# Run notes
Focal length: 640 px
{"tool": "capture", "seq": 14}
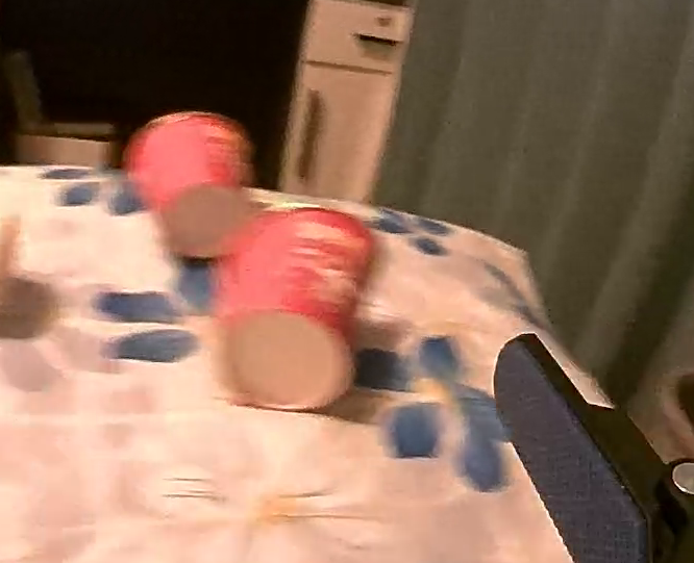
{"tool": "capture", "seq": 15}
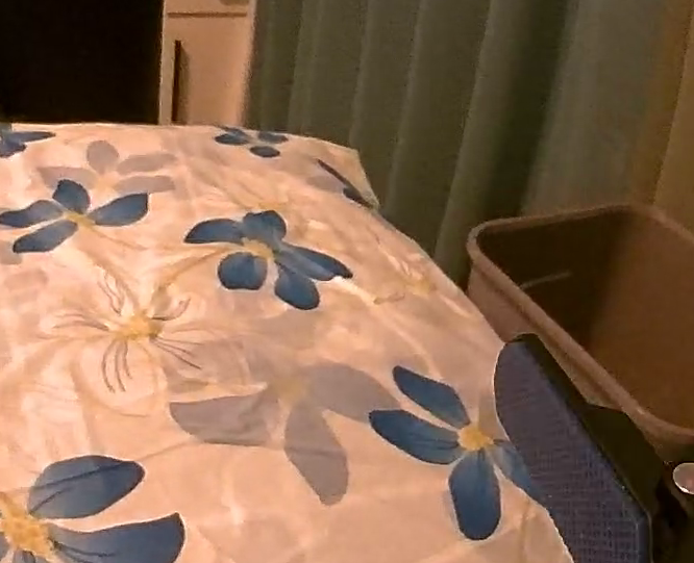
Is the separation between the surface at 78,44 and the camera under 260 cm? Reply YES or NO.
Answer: YES
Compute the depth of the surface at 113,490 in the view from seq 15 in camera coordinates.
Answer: 22.0 cm
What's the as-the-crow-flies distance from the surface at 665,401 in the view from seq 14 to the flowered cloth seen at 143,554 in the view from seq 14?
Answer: 28.5 cm
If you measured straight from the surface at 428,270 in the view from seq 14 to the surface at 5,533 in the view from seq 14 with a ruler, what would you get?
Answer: 30.6 cm
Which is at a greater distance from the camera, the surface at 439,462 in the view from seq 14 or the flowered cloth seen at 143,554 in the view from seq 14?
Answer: The surface at 439,462 in the view from seq 14
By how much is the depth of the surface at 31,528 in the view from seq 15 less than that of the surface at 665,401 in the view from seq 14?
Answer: 13.3 cm
